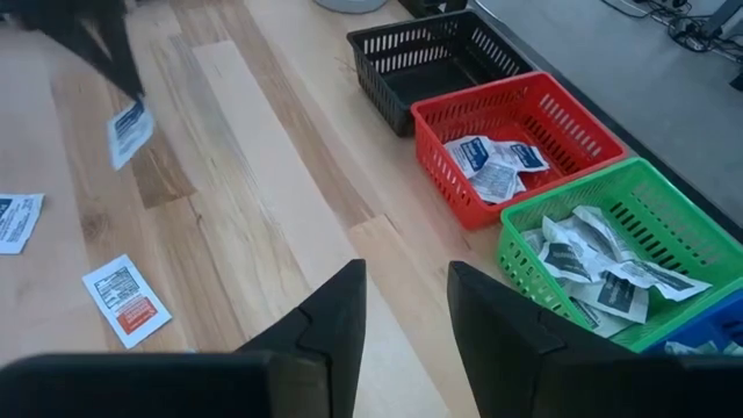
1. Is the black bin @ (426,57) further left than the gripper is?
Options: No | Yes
No
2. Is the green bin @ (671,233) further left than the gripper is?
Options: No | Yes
No
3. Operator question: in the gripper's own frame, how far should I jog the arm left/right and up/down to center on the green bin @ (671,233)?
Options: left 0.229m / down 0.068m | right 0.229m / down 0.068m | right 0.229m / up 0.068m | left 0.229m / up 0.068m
right 0.229m / down 0.068m
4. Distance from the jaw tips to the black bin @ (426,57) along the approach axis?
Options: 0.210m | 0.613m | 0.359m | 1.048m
0.359m
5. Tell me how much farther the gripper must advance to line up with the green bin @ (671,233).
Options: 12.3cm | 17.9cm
17.9cm
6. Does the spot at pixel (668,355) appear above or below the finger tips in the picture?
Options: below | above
below
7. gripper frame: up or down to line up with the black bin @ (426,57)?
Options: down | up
up
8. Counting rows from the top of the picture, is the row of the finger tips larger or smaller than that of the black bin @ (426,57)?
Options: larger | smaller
larger
